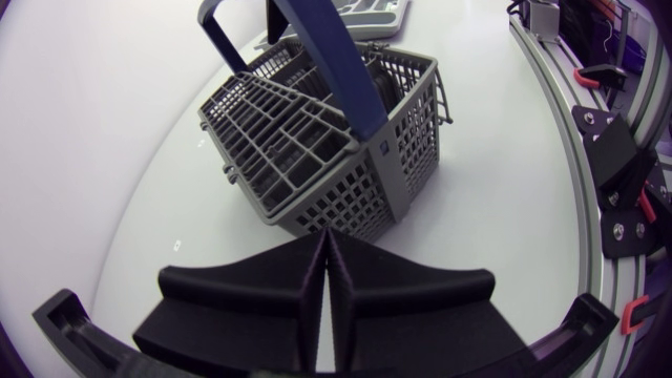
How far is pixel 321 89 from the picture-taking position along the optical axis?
25.5cm

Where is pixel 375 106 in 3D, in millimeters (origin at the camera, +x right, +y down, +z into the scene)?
(26, -34, 120)

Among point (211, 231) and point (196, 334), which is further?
point (211, 231)

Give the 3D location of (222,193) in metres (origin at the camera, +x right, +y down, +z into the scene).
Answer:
(-0.158, 0.034, 0.337)

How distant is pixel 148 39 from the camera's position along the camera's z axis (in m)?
0.505

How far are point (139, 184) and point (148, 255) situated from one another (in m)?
0.302

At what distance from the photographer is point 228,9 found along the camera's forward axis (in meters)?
0.757

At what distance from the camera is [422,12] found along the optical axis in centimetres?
43.7

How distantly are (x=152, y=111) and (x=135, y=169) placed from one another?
0.599 ft

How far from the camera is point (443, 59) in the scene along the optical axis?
12.28 inches

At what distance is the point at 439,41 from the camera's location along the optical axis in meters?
0.344

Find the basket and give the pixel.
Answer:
(314,137)

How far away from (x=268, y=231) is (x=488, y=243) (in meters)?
0.229

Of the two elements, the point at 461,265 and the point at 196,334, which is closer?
the point at 196,334

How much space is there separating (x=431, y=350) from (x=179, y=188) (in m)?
0.483

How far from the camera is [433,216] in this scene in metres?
0.198

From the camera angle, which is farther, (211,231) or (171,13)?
(171,13)

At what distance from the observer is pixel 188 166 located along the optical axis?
433 millimetres
